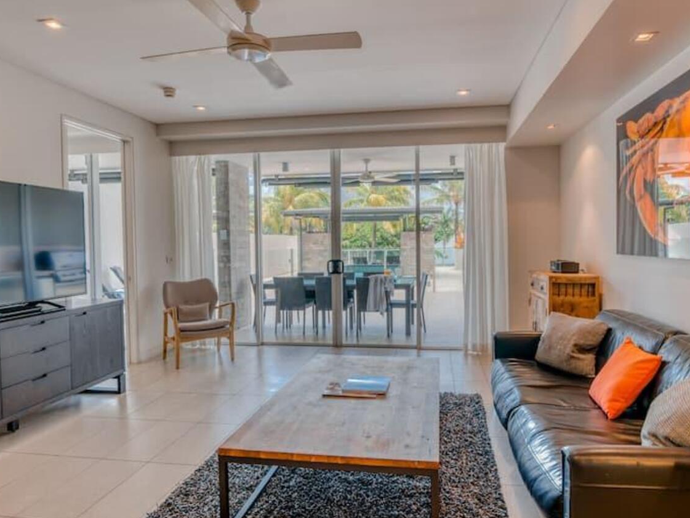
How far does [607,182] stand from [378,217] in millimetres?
2667

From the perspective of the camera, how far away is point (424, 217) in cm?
554

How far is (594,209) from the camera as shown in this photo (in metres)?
3.99

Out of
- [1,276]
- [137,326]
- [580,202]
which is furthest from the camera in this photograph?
[137,326]

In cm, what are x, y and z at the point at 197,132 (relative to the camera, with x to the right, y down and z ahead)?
(-177, -154, 558)

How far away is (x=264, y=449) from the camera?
1990mm

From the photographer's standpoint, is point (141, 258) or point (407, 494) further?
point (141, 258)

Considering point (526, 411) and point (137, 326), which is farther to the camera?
point (137, 326)

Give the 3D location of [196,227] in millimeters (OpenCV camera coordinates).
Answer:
(-1880, -401, 5884)

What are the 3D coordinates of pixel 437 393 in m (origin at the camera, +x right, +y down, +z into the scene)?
(0.55, 0.79, 2.66)

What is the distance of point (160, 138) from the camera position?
568cm

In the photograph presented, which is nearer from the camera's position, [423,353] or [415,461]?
[415,461]

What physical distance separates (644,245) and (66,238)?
4.37 m

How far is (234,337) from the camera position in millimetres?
5947

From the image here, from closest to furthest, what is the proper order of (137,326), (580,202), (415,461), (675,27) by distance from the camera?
(415,461) < (675,27) < (580,202) < (137,326)

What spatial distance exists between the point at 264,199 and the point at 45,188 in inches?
106

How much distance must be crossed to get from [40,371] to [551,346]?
3.66 m

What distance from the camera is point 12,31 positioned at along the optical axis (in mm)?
3146

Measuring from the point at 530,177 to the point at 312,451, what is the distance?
4313mm

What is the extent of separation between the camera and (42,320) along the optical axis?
11.2 feet

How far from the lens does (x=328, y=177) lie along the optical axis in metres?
5.78

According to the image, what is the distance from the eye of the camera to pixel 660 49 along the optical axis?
248cm

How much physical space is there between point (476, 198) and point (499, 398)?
2866 millimetres
